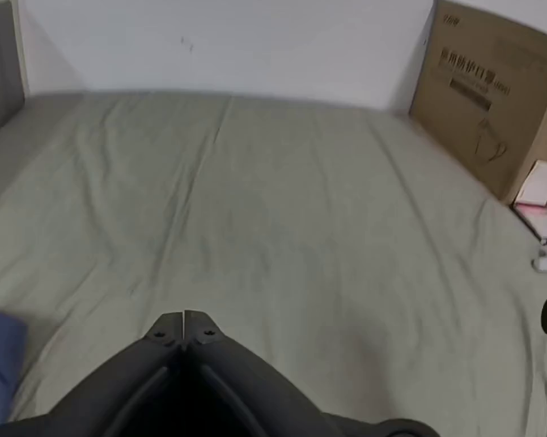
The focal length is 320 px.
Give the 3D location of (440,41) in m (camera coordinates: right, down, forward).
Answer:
(0.676, -0.619, 1.019)

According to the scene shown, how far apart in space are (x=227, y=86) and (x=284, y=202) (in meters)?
0.614

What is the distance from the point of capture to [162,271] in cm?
43.1

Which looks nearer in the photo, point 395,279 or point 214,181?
point 395,279

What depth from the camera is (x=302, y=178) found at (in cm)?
69.3

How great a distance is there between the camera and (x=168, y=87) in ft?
3.208

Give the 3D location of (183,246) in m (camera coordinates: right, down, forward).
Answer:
(-0.134, 0.044, 0.474)

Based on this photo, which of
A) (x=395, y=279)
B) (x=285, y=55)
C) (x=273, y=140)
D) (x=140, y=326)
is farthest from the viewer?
(x=285, y=55)

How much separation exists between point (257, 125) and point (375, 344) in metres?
0.634

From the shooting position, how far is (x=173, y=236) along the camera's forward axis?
0.486m

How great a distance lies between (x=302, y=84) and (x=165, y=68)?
18.99 inches

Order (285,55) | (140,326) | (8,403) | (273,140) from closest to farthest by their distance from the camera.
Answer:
(8,403)
(140,326)
(273,140)
(285,55)

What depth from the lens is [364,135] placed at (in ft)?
3.123

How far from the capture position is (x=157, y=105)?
862 millimetres

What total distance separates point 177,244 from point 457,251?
546mm

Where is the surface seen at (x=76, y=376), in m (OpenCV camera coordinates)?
(-0.203, 0.186, 0.286)

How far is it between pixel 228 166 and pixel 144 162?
0.585ft

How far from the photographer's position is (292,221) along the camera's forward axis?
57.6 centimetres

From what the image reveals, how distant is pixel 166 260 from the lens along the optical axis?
44.8cm

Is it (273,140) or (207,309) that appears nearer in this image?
(207,309)

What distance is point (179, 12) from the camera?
828 millimetres

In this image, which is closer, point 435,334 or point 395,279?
point 435,334

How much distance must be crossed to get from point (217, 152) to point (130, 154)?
19.8 centimetres
